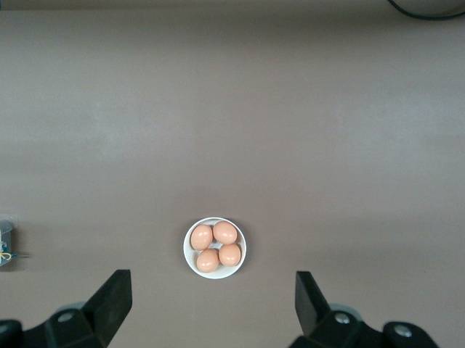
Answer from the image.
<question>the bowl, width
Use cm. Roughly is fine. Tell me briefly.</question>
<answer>12 cm or so.</answer>
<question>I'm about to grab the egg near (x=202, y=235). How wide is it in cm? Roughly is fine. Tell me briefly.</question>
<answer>4 cm, roughly.</answer>
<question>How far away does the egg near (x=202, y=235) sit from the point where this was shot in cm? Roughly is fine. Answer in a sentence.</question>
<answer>The camera is 53 cm from the egg near (x=202, y=235).</answer>
